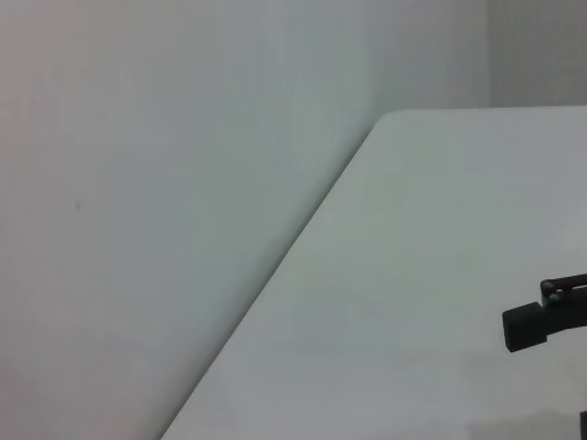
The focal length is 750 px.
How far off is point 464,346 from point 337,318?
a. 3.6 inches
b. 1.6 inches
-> a
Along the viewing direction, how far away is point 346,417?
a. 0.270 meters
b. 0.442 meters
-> b
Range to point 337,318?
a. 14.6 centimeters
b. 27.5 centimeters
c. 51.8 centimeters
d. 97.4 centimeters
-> c
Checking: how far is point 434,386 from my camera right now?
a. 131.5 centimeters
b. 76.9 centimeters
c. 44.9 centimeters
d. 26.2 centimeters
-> c
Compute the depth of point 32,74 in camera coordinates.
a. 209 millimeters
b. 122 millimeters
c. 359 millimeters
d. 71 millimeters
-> c
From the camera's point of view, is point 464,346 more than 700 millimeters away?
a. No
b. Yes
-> a
